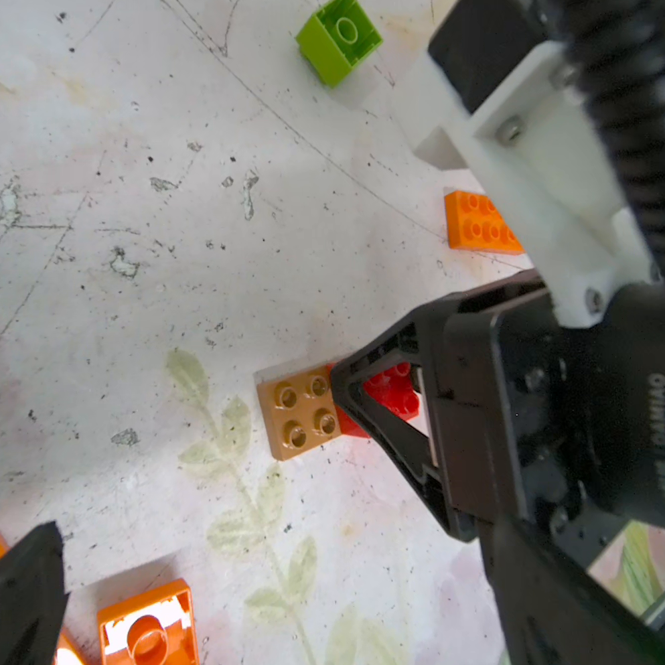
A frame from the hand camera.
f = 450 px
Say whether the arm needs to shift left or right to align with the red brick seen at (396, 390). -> From what I can see, right.
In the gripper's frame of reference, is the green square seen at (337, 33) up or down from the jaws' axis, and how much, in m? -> Move the gripper 0.095 m up.
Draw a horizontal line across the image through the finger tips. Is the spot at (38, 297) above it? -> Yes.
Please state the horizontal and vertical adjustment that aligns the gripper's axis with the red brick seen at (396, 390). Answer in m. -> It's 0.050 m right and 0.036 m down in the gripper's frame.
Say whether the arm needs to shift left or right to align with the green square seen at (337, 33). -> From what I can see, right.
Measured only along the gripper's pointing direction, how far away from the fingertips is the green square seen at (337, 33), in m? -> That'd be 0.198 m.
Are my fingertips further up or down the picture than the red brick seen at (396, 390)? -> In the picture, the fingertips appear further down.
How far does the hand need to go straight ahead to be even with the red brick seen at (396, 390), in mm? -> 96 mm more.
